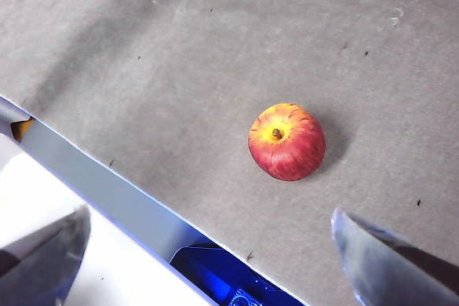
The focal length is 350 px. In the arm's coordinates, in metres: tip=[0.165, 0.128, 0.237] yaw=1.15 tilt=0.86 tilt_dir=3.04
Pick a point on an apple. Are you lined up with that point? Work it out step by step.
Apple: pixel (286, 141)
Spot straight below the gripper: (294, 276)
Gap right in the image ~ 0.011 m, after correcting for the viewing angle (in raw pixels, the point is left of the landing spot)
Gap up in the image ~ 0.107 m
Image right, in the arm's axes = (cos(yaw), sin(yaw)) = (cos(1.15), sin(1.15)) = (0.408, 0.913)
Image up, in the arm's axes = (-sin(yaw), cos(yaw)) = (-0.913, 0.408)
Move = gap right * image right + gap up * image up = 0.011 * (0.408, 0.913) + 0.107 * (-0.913, 0.408) = (-0.093, 0.054) m
Target = tip + move = (0.165, 0.128) + (-0.093, 0.054) = (0.072, 0.182) m
Distance to move = sqrt((-0.093)**2 + 0.054**2) = 0.108 m
Lined up (within 0.02 m)? 0.108 >= 0.02, so no
